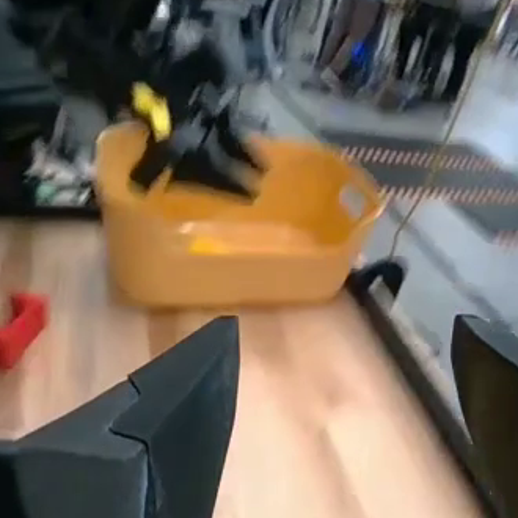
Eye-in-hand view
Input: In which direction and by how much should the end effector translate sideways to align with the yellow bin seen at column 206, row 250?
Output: 9.3 centimeters left.
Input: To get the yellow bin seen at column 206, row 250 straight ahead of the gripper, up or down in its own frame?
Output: Down.
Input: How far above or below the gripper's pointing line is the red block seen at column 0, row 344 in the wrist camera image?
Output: 14.4 centimeters down.
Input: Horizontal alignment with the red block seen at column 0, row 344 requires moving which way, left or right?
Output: Left.
